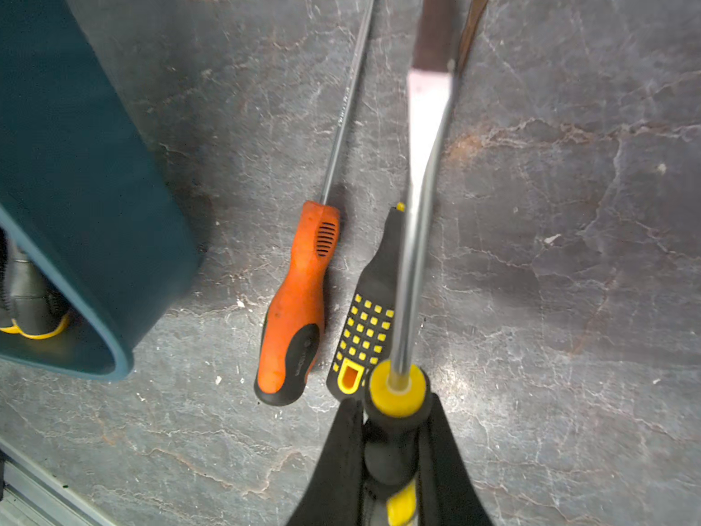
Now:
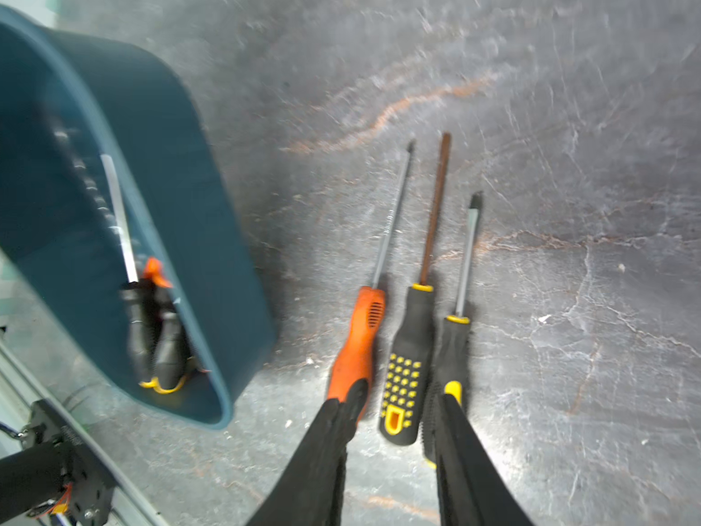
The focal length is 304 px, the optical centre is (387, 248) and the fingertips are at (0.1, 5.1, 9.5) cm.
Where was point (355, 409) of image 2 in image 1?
[302, 362]
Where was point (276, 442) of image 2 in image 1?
[203, 402]
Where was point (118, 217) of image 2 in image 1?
out of view
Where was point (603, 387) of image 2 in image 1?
[617, 321]
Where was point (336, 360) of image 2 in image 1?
[274, 302]
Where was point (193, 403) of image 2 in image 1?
[81, 351]
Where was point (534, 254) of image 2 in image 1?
[547, 152]
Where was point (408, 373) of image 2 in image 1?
[375, 323]
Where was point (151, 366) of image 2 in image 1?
[4, 302]
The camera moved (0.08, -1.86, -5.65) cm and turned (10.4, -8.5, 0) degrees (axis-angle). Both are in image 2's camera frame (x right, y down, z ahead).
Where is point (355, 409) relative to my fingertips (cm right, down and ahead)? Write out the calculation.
Match in image 1: (302, 362)
Lens distortion: small, but non-square pixels can throw off triangulation
Depth by eye ≈ 20.2 cm
Right of the camera ≈ -2.1 cm
Down from the camera ≈ 10.0 cm
From the fingertips = (right, down, depth) - fingertips = (-2.1, 10.0, 20.2) - (0.1, 5.1, 9.5) = (-2.2, 4.9, 10.7) cm
Between the fingers? no
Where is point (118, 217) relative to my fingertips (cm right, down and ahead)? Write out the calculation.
Match in image 1: out of view, so can't triangulate
Depth by eye ≈ 24.1 cm
Right of the camera ≈ -21.3 cm
Down from the camera ≈ -2.3 cm
From the fingertips = (right, down, depth) - fingertips = (-21.3, -2.3, 24.1) - (0.1, 5.1, 9.5) = (-21.4, -7.4, 14.6) cm
Between the fingers? no
